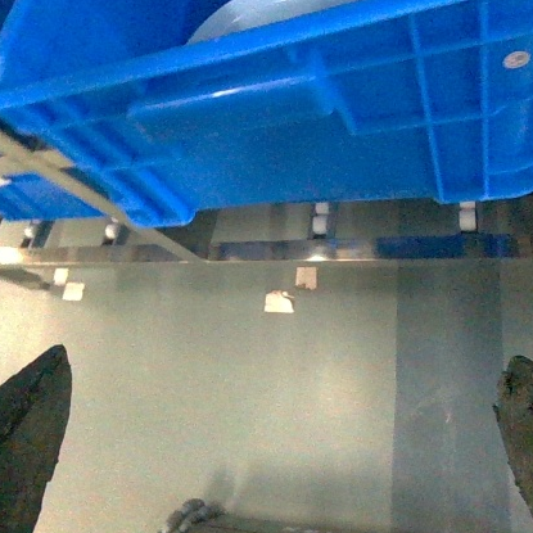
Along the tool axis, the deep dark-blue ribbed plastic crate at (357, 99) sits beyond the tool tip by 183 mm.
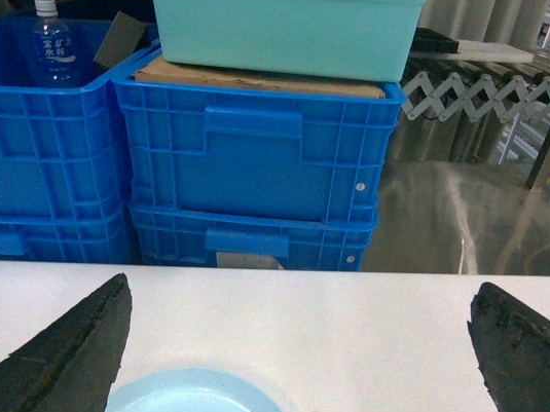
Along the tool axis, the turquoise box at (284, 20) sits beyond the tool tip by 425 mm.
